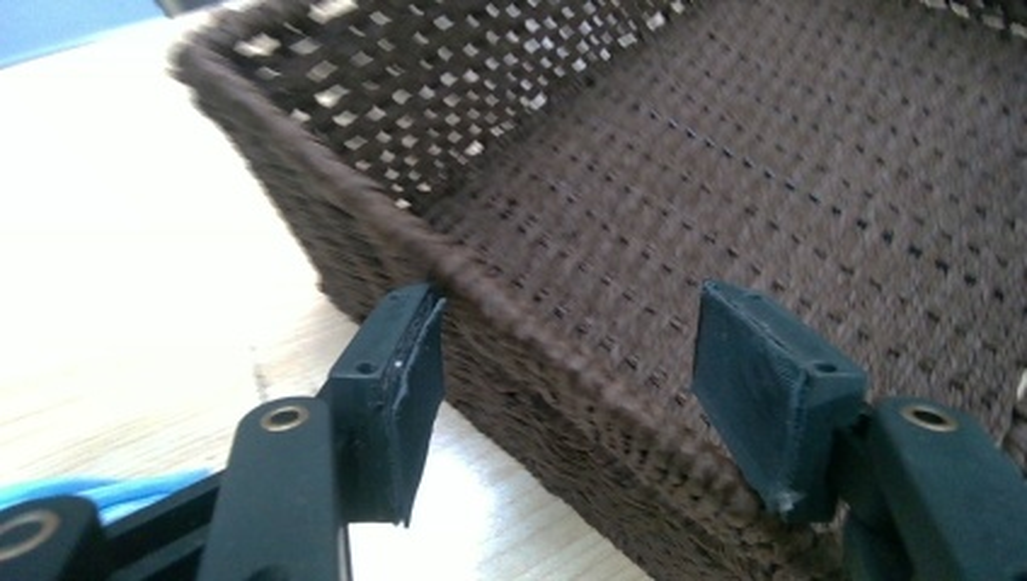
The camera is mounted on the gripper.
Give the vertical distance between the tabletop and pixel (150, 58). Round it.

Relative to the tabletop, the height of pixel (150, 58) is 0 inches.

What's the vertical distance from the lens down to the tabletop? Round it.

The camera is 8 inches above the tabletop.

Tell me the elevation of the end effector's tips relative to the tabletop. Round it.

The tool tip's height over the tabletop is 4 inches.

